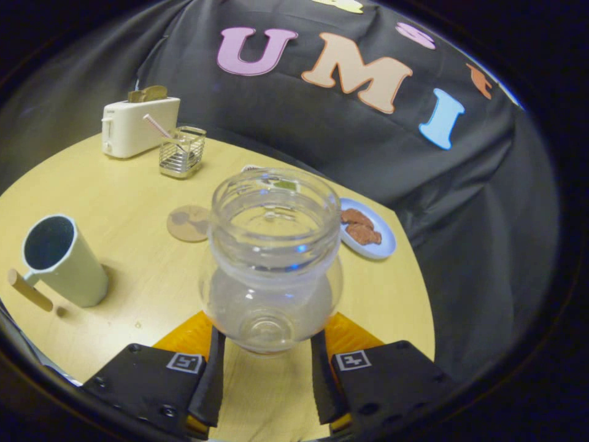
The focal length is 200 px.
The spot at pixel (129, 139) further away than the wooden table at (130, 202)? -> yes
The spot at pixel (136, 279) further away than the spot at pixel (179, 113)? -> no
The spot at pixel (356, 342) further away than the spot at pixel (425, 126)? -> no
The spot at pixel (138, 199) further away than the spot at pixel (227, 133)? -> no
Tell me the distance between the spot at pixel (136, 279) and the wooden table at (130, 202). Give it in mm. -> about 175 mm
